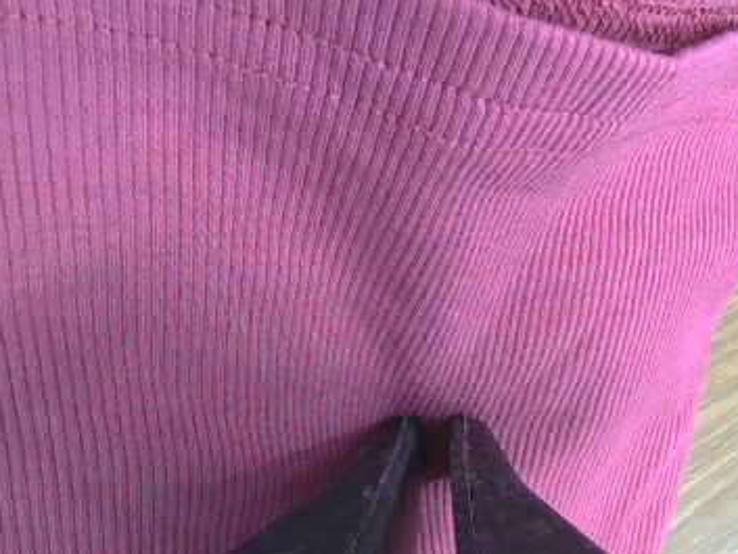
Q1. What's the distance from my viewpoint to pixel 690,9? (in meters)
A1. approximately 0.133 meters

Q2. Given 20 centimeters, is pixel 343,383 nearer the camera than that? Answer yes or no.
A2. yes

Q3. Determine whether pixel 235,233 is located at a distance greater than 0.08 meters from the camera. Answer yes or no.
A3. yes

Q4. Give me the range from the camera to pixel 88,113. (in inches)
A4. approximately 4.4 inches

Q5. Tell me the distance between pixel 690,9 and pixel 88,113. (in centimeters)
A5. approximately 9.4 centimeters

